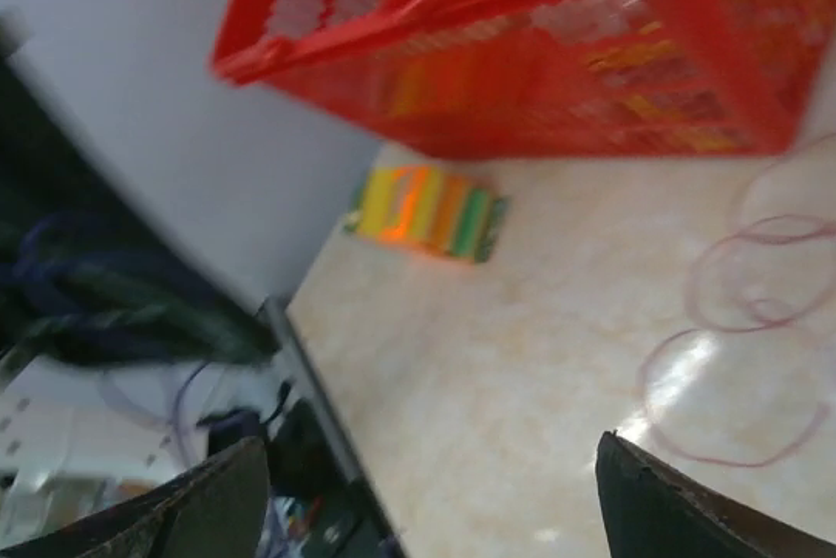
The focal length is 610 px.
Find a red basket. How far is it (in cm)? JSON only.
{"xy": [458, 74], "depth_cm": 40.0}
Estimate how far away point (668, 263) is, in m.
0.44
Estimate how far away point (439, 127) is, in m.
0.53
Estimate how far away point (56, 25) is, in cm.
58.2
